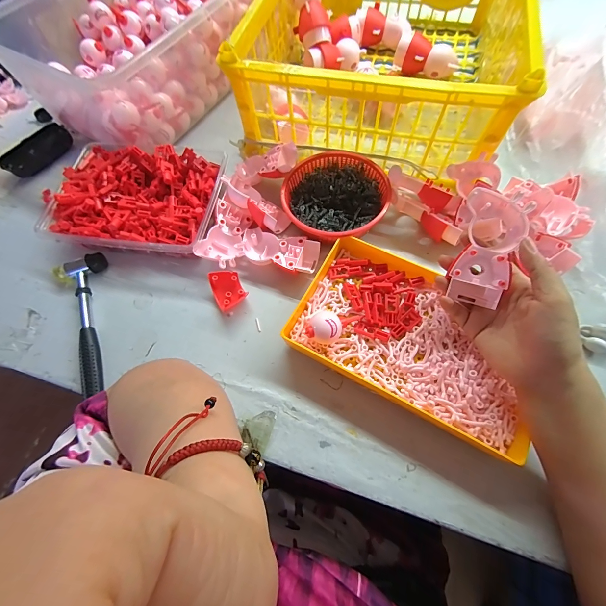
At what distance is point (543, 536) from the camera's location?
0.26m

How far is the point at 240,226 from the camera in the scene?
403mm

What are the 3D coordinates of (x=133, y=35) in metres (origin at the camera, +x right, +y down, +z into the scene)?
(-0.268, -0.424, 0.469)

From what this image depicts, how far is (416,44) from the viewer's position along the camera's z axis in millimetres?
480

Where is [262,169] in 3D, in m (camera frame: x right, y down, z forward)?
(-0.057, -0.188, 0.417)

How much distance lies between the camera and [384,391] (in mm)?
302

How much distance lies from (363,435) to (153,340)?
0.870ft

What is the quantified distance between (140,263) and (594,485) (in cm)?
51.6

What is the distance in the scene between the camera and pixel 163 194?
427mm

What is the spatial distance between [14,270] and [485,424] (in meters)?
0.61

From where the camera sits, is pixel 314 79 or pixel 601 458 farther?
pixel 314 79

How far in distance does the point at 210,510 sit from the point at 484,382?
0.30m

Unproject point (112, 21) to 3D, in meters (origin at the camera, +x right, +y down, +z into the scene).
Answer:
(-0.307, -0.453, 0.476)

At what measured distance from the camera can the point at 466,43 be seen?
1.804 feet

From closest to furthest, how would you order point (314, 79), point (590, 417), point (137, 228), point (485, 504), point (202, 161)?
point (590, 417) → point (485, 504) → point (314, 79) → point (137, 228) → point (202, 161)

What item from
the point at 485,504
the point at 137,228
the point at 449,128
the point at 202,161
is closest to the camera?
the point at 485,504

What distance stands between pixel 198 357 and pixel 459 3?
0.78 meters

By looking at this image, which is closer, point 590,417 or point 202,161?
point 590,417

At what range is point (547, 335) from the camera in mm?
232

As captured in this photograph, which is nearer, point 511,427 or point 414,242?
point 511,427

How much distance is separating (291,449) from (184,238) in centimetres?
28.0

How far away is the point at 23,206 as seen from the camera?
0.46m

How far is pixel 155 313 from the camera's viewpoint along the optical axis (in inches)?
14.67
